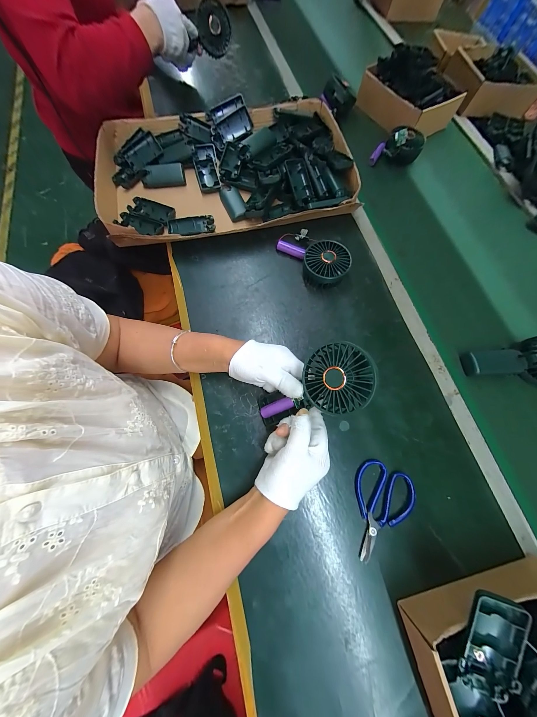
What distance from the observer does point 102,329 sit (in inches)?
12.07

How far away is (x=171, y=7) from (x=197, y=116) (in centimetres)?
21.0

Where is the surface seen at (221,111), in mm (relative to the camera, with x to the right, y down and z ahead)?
(-106, -559, 511)

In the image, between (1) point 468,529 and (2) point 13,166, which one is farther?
(2) point 13,166

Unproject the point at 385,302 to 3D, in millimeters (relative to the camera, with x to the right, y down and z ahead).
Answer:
(226, -108, 437)

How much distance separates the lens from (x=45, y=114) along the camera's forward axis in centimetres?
56.5

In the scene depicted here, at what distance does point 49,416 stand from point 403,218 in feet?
2.308

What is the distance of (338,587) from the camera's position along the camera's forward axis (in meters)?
0.301

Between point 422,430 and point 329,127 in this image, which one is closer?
point 422,430

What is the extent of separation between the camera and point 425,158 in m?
0.605

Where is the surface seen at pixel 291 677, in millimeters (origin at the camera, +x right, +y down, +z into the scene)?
(28, 384, 271)

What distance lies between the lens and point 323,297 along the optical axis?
1.456 feet

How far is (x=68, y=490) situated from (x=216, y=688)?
602 millimetres

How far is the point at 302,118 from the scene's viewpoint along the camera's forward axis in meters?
0.526

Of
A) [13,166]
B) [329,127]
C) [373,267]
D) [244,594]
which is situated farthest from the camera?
[13,166]

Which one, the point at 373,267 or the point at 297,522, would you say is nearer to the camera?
the point at 297,522

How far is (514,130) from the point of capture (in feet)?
2.036

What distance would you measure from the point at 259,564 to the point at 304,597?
6.8cm

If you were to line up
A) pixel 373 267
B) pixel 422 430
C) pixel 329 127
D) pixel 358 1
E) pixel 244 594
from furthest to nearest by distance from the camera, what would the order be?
pixel 358 1
pixel 329 127
pixel 373 267
pixel 422 430
pixel 244 594

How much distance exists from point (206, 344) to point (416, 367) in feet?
1.163

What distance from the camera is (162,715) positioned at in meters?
0.431

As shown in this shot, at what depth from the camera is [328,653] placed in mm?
280

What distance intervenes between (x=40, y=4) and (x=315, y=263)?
2.018 ft
